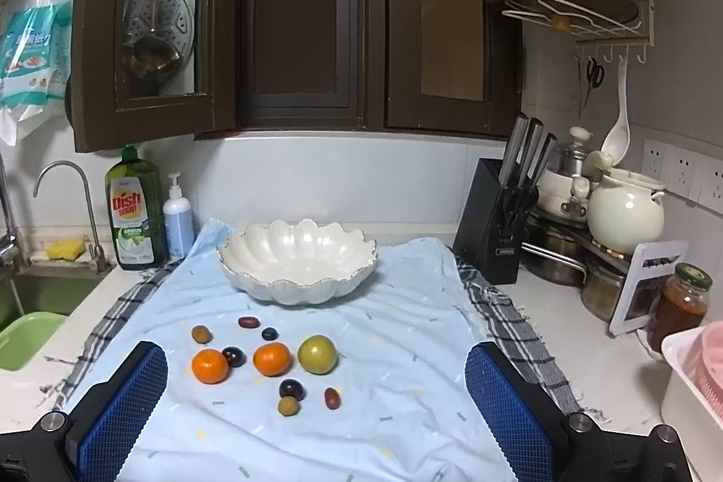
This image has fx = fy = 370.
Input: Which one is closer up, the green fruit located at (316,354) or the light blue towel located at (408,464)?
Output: the light blue towel
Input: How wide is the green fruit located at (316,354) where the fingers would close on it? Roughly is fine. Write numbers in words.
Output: two inches
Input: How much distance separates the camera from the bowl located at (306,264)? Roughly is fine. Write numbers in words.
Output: twenty-eight inches
